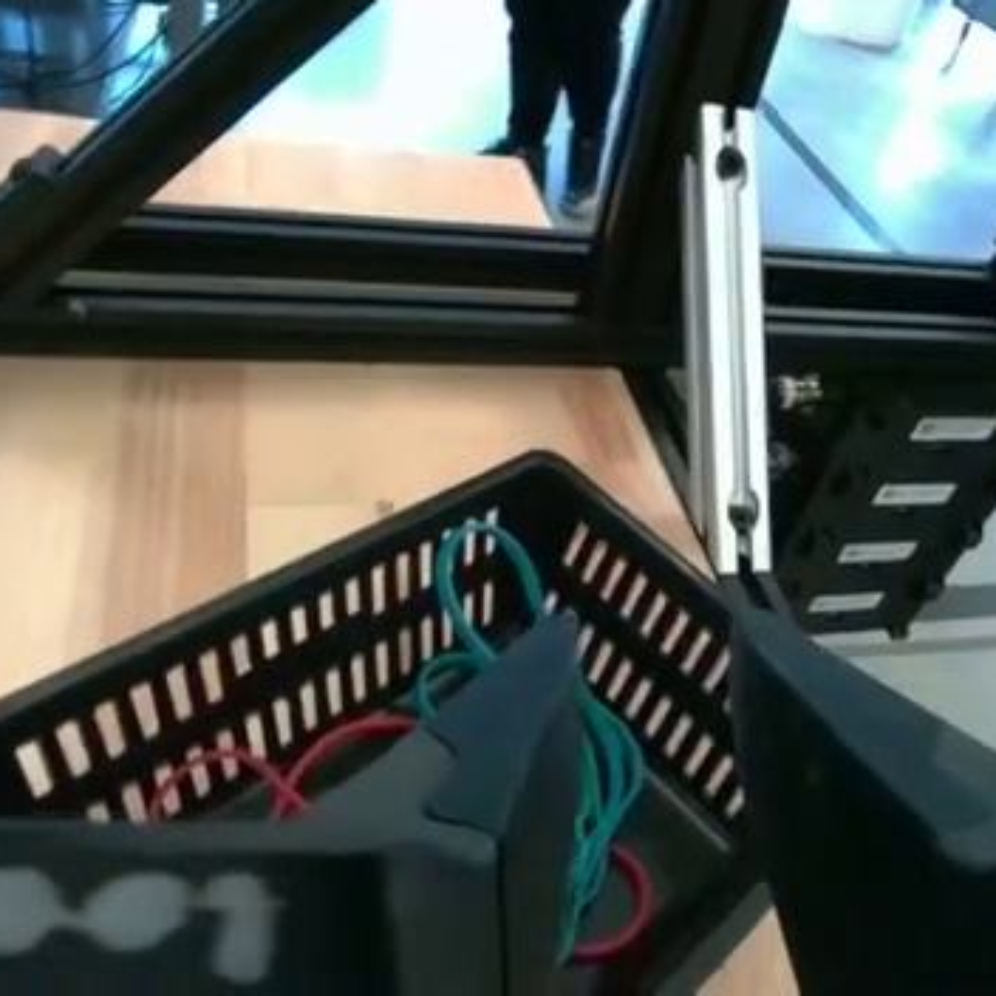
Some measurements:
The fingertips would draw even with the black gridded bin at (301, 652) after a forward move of 3.2 in.
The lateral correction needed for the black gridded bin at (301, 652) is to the left.
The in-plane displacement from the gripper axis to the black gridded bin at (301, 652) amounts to 2.8 in left and 1.8 in down.
